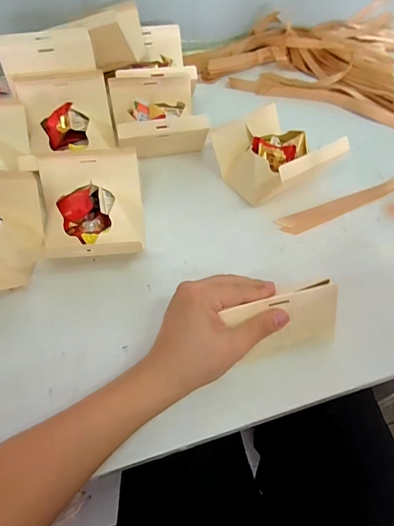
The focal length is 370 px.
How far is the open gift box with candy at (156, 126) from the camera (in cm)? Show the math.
Edges: (114, 119), (208, 119)
True size ≈ 14.1 cm
Apparent size = 208 - 114 = 94 px
Distance = focal length * true size / apparent size = 370 * 14.1 / 94 = 55.5 cm
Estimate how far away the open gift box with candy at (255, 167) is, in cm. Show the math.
Edges: (240, 197), (346, 137)
True size ≈ 17.5 cm
Apparent size = sqrt((346 - 240)^2 + (197 - 137)^2) = 122 px
Distance = focal length * true size / apparent size = 370 * 17.5 / 122 = 53.1 cm
